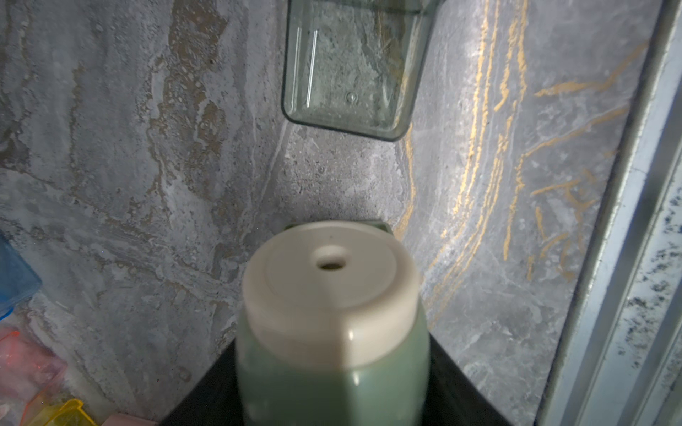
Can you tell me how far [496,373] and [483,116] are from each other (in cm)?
14.7

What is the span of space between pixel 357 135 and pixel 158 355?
21.0 cm

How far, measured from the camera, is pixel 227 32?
0.110 meters

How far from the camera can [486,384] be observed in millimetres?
152

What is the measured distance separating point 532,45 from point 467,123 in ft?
0.118

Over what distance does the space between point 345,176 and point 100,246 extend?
0.166 meters

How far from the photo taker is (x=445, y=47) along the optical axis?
0.336 feet

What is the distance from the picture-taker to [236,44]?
111mm

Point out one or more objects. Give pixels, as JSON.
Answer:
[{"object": "pencil sharpener", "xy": [332, 313]}]

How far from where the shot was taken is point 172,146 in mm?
129

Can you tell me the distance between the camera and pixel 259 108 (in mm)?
118

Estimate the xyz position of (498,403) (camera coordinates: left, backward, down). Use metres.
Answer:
(-0.106, -0.155, 0.124)

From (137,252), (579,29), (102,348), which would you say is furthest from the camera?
(102,348)

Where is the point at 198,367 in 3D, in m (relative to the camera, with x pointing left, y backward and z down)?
(0.103, -0.178, 0.117)

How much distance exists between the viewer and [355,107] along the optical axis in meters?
0.113

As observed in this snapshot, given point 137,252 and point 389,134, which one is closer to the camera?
point 389,134

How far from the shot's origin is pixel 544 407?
0.496ft

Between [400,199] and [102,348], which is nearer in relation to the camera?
[400,199]
